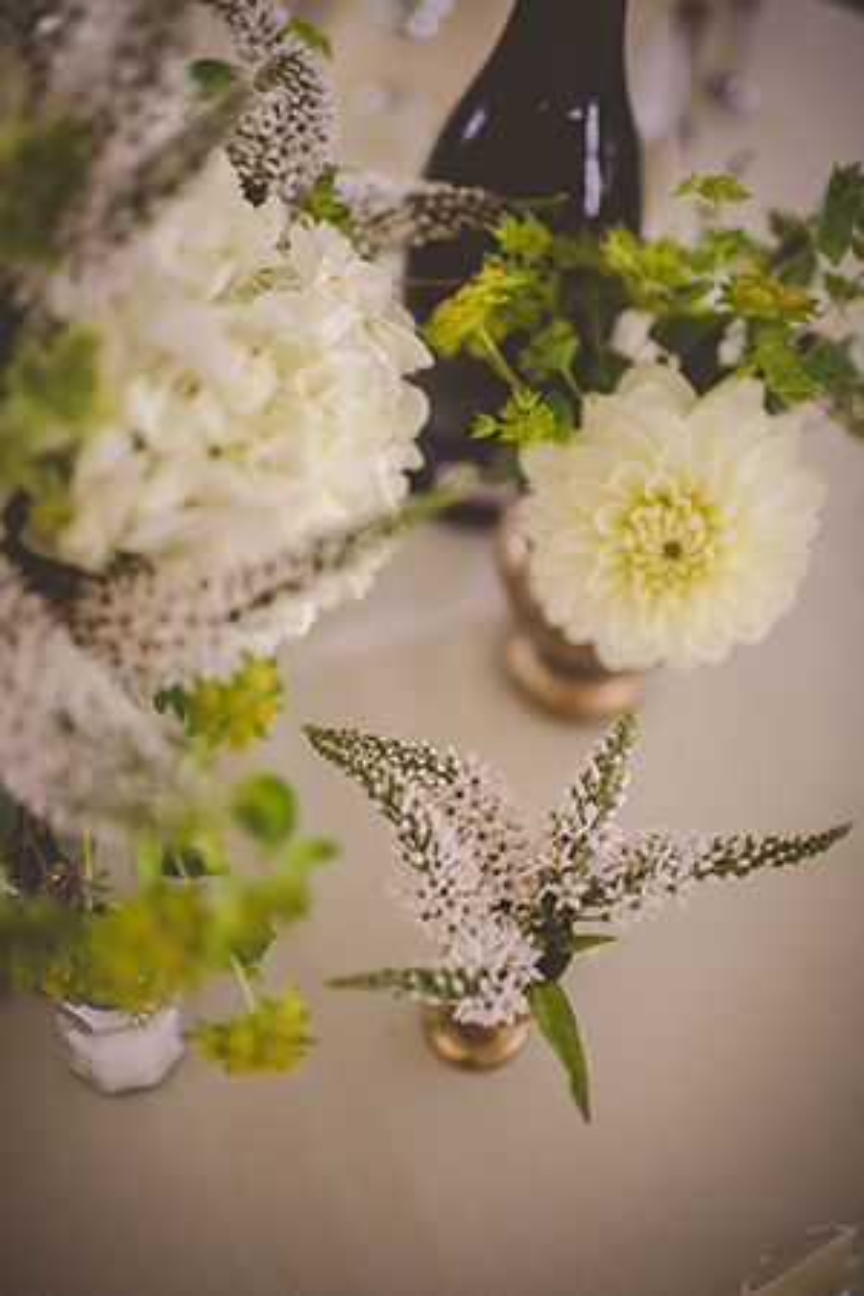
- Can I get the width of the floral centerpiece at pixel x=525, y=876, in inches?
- Approx. 5.4 inches
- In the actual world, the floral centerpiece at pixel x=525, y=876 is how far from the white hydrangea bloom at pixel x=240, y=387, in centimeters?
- Approx. 17.6 centimeters
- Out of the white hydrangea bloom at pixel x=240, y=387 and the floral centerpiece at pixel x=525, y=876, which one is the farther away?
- The floral centerpiece
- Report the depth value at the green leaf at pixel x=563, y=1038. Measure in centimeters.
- Approx. 30.8 centimeters
